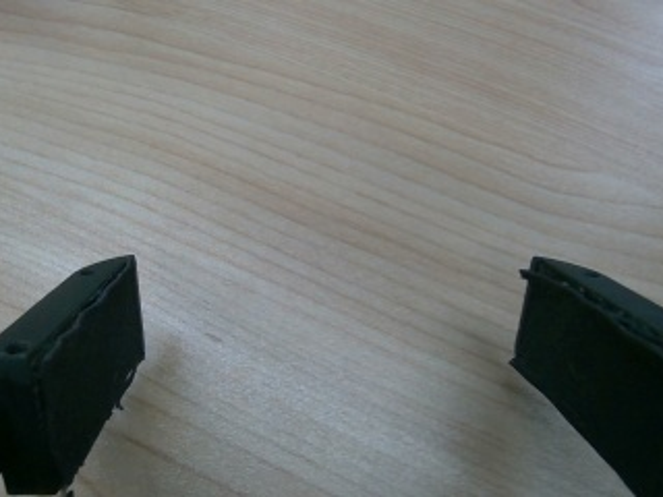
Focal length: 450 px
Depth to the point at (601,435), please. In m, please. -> 0.075 m from the camera.
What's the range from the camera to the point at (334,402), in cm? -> Maybe 10.3 cm.
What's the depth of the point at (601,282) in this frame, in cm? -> I'd say 7.9 cm.
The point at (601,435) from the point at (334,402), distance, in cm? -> Roughly 5.0 cm in a straight line.
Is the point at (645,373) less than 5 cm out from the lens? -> No
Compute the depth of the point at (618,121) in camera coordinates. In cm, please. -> Estimated at 15.6 cm.
